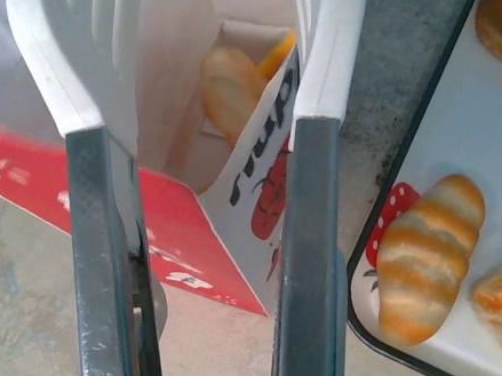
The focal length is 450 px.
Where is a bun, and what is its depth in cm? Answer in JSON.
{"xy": [428, 246], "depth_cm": 30.2}
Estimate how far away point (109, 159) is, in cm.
7.3
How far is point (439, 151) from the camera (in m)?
0.353
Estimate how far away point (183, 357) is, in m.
0.355
